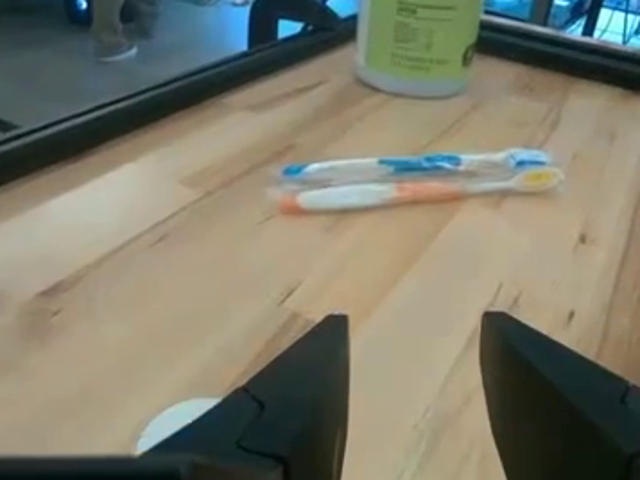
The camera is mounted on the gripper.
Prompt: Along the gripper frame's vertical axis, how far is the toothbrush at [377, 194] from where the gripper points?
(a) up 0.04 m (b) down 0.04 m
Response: (b)

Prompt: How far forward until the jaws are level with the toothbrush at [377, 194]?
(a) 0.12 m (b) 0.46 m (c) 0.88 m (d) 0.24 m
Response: (d)

